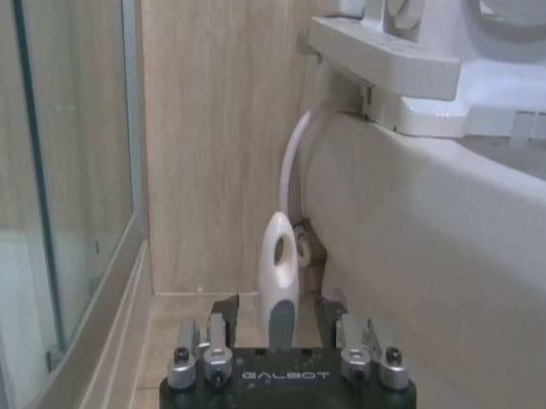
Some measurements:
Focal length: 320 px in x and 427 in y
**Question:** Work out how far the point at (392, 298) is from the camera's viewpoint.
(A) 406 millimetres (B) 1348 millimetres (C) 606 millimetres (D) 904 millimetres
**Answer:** A

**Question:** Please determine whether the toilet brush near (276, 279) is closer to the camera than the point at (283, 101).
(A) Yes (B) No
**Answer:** A

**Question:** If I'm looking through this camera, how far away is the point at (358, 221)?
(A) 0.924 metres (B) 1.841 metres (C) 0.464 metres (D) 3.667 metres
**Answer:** C

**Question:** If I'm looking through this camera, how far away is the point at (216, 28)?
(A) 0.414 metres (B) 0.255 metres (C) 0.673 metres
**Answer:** C

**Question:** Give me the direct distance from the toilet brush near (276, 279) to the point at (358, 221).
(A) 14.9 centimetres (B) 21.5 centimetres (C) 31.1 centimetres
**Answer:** C

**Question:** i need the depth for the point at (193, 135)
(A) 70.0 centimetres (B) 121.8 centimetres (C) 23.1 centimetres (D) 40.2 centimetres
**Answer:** A

